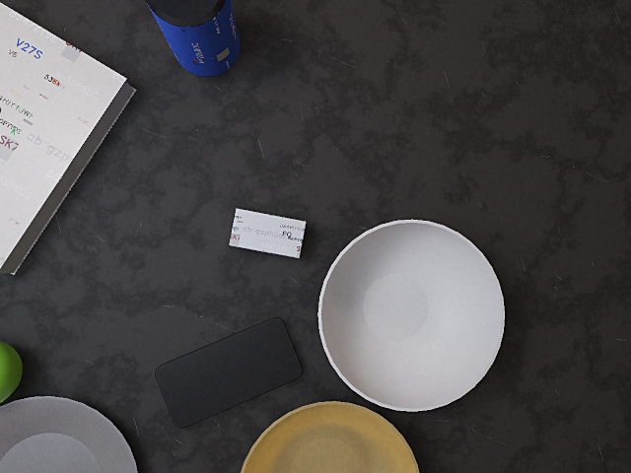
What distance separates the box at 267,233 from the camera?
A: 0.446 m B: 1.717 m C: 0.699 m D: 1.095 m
A: 0.446 m
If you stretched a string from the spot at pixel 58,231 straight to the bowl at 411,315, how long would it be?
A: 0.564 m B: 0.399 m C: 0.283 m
B: 0.399 m
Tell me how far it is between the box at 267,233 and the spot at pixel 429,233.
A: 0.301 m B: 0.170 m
B: 0.170 m
